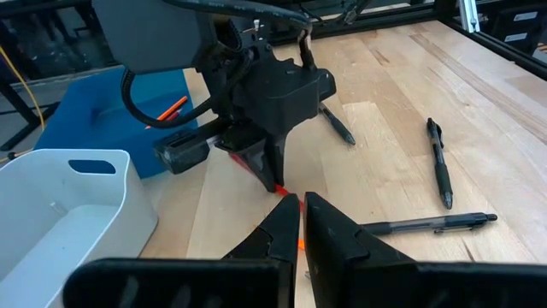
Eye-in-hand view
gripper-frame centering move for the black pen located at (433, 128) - Right by 17.6 cm, down by 2.5 cm
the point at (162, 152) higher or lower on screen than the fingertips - Higher
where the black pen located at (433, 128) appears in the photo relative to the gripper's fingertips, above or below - Above
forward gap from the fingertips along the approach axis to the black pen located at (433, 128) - 22.2 cm
